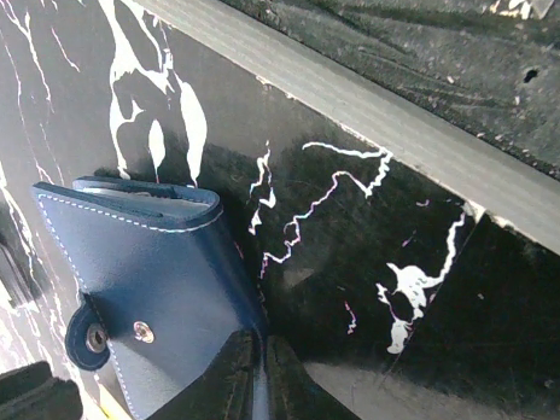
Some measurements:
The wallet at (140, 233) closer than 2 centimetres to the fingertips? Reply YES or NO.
NO
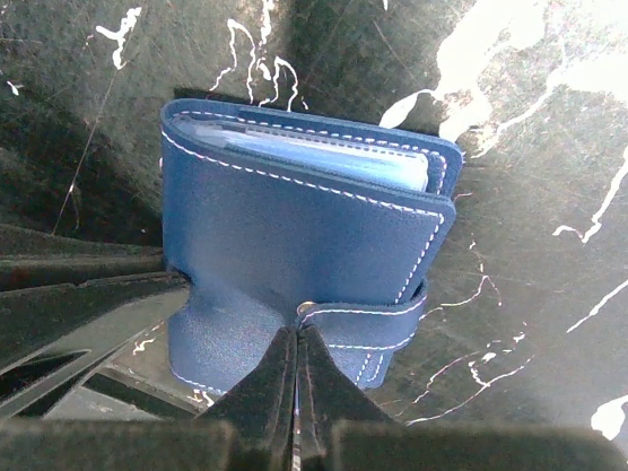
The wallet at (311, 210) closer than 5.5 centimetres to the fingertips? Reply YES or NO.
YES
